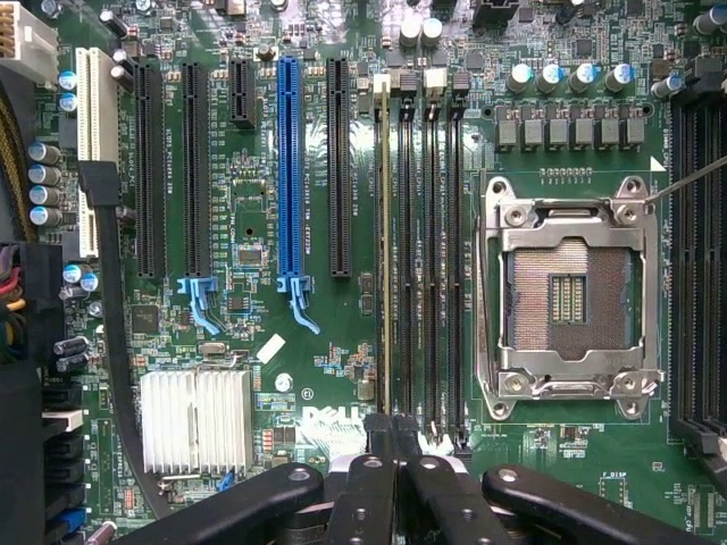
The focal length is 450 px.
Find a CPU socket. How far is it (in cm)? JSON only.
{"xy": [566, 286], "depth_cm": 18.7}
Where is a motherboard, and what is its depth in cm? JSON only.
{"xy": [390, 209], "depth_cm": 18.9}
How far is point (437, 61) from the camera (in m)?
0.189
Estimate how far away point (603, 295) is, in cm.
18.6
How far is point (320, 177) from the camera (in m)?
0.192
